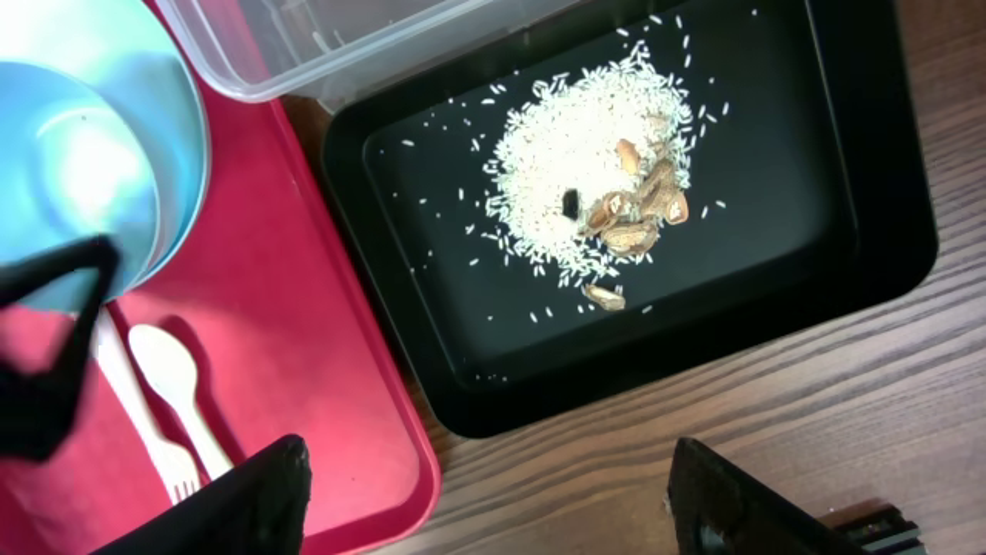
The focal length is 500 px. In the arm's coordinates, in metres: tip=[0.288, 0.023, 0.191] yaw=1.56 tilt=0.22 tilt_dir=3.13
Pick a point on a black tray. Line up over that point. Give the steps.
Black tray: pixel (817, 247)
Where the gripper would land: (490, 266)
Error right in the picture ≈ 0.186 m
Error up in the picture ≈ 0.013 m
Picture right, in the arm's axes = (cos(yaw), sin(yaw)) = (cos(1.56), sin(1.56)) = (0.011, 1.000)
Picture up, in the arm's axes = (-sin(yaw), cos(yaw)) = (-1.000, 0.011)
Move = error right × picture right + error up × picture up = 0.186 × (0.011, 1.000) + 0.013 × (-1.000, 0.011) = (-0.011, 0.186) m
Target = tip + move = (0.288, 0.023) + (-0.011, 0.186) = (0.277, 0.209) m
Distance to move = √((-0.011)² + 0.186²) = 0.186 m
Lined up before the move (within 0.02 m)? 0.186 ≥ 0.02, so no
